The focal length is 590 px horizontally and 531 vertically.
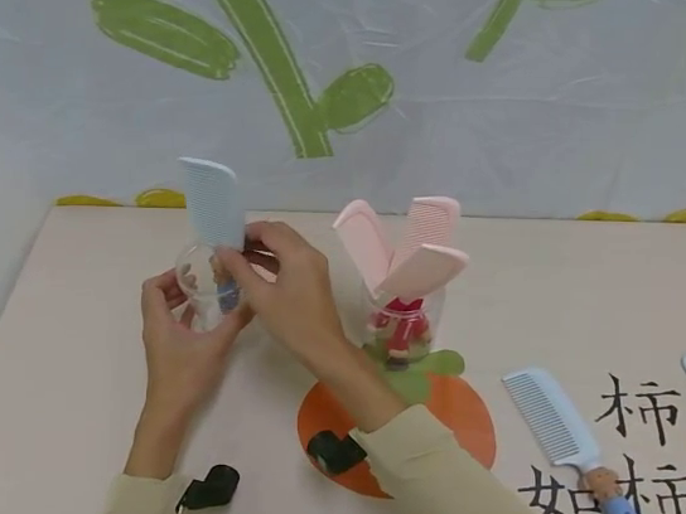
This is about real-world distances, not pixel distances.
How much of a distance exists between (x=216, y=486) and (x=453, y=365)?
250 mm

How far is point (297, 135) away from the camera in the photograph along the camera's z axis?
0.604 meters

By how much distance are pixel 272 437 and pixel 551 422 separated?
26.3 centimetres

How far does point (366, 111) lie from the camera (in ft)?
1.833

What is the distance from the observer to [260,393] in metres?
0.585

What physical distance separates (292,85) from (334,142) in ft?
0.274

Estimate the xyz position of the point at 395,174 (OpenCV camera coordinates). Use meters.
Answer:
(0.056, -0.096, 0.632)

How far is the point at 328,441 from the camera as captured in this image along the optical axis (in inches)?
18.20

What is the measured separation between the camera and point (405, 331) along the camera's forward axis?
56.3cm

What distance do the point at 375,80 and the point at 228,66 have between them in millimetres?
134

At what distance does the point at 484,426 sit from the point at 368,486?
6.18 inches

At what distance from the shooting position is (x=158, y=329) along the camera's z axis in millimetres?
518

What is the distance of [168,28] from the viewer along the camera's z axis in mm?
504

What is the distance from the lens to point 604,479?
0.486 metres

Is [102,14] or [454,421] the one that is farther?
[454,421]

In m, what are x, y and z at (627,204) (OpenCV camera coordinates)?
(0.318, -0.063, 0.658)

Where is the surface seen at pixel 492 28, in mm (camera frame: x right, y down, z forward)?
(119, -199, 477)

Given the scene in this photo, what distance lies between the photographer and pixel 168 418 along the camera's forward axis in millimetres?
479

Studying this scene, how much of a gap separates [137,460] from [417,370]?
27.2cm
